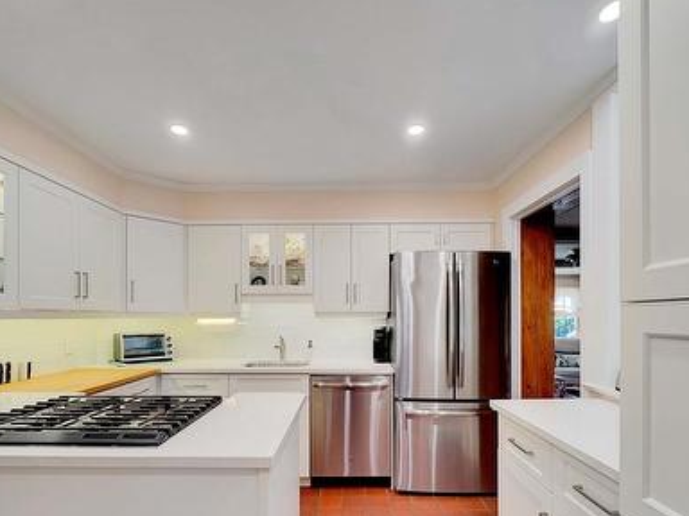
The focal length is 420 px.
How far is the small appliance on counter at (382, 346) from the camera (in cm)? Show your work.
Edges: (382, 326), (382, 363)
Actual size ≈ 32.9 cm
Size in the image = 363 - 326 = 37 px
Distance = focal length · actual size / size in the image = 420 · 32.9 / 37 = 373.5 cm
